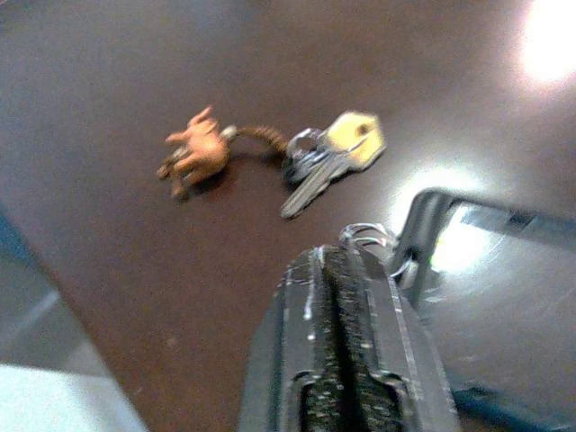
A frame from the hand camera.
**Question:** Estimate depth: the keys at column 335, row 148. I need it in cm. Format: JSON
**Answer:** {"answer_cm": 15.5}

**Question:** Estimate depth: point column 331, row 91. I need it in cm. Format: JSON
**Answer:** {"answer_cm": 17.6}

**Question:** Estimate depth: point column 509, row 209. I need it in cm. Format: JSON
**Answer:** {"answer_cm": 12.9}

